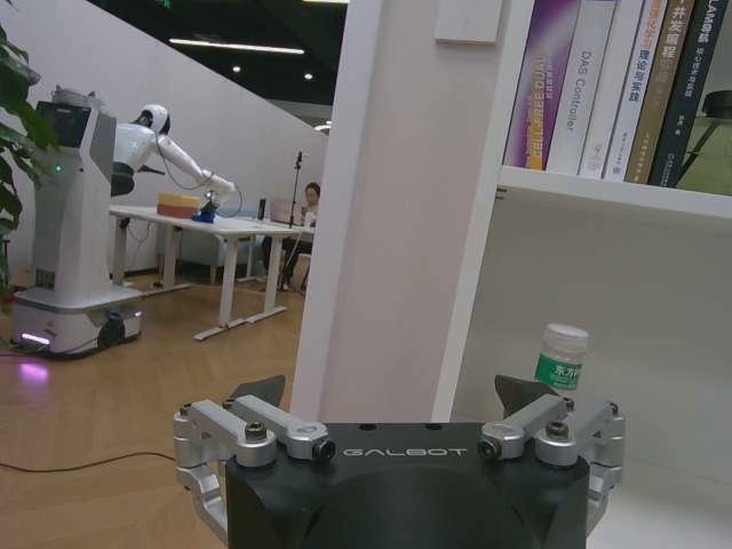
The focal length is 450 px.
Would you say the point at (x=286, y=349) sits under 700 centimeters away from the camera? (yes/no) yes
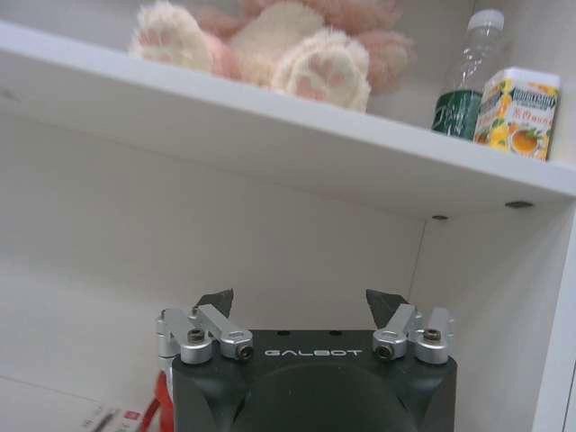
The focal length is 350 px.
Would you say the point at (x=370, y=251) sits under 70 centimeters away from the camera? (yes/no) yes
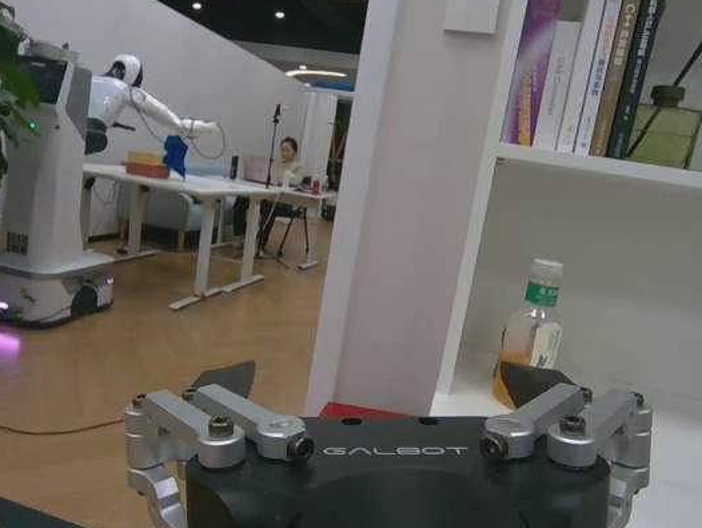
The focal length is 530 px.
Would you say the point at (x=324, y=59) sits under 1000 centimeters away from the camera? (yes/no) yes
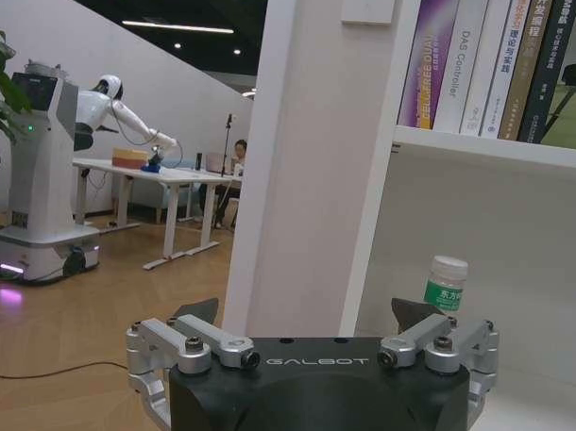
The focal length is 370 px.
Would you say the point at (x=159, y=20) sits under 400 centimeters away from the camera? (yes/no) no
